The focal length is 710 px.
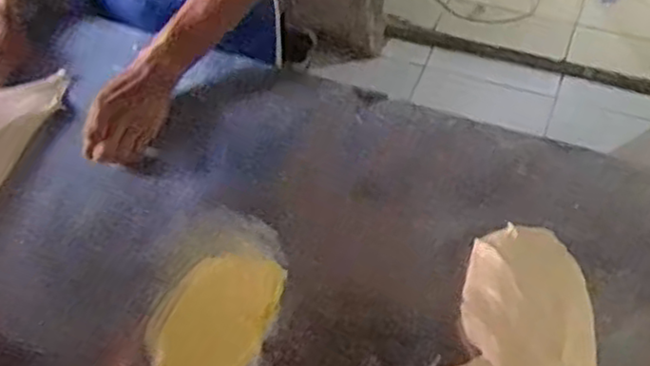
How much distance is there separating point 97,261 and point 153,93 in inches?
8.26

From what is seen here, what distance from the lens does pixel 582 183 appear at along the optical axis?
75.2 centimetres

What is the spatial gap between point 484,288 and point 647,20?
176.7cm

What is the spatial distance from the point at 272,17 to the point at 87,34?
24.4 centimetres

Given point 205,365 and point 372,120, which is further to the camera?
point 372,120

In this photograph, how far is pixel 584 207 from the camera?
0.741 meters

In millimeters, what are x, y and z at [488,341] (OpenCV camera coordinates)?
(147, 142, 631)

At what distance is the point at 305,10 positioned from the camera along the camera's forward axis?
2.019 meters

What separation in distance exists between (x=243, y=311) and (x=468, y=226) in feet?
0.828

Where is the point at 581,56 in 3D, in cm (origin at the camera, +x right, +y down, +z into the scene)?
(75.9, -37.5, 209.8)

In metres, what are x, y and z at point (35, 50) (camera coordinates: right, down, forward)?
(-0.425, -0.194, 1.035)

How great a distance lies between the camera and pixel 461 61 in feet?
7.158

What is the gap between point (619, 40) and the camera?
2.075 m

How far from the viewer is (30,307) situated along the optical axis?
2.328 ft

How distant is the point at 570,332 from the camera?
0.626m

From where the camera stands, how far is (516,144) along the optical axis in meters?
0.788

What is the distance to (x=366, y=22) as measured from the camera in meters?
2.103

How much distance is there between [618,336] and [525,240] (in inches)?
4.74

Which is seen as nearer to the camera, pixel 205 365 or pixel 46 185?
pixel 205 365

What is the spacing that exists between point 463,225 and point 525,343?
16.6cm
